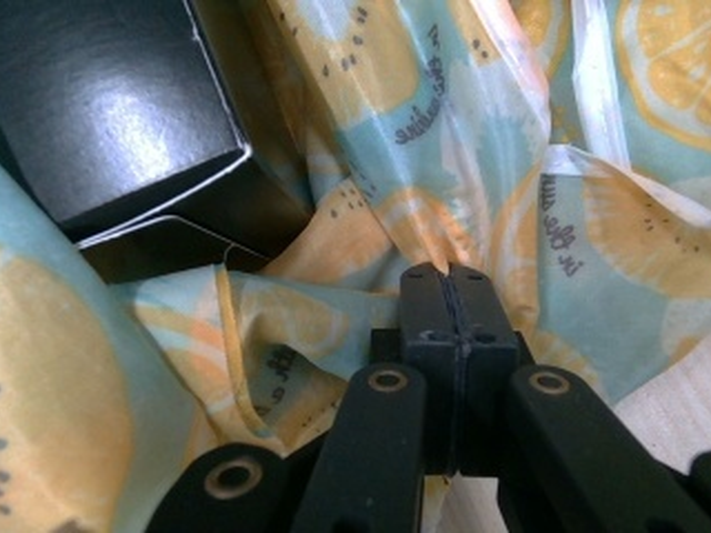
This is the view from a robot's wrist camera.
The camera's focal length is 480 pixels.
How distant is the point at [449, 118] from the point at [58, 192]?
A) 0.083 m
B) 0.038 m
C) 0.008 m
D) 0.017 m
A

How distant is the point at [407, 218] from the point at [205, 411]?
A) 0.103 m
B) 0.053 m
C) 0.027 m
D) 0.200 m
B

How distant is the point at [414, 103] from the point at [241, 416]?
A) 0.019 m
B) 0.044 m
C) 0.067 m
D) 0.028 m
C

What's the z-distance of the point at [401, 403] from the camera?
A) 0.435 m
B) 0.065 m
C) 0.231 m
D) 0.123 m
B

Distance of the point at [407, 218] from the lens?
A) 0.100 m
B) 0.055 m
C) 0.182 m
D) 0.332 m
A

